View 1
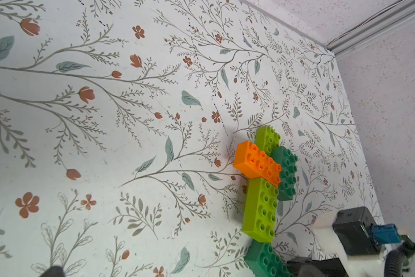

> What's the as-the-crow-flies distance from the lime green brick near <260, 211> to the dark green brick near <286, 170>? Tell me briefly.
Straight line: 8.0 cm.
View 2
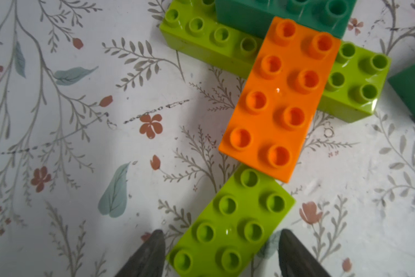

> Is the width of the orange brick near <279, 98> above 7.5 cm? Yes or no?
No.
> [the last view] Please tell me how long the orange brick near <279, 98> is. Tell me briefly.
Approximately 6.4 cm.
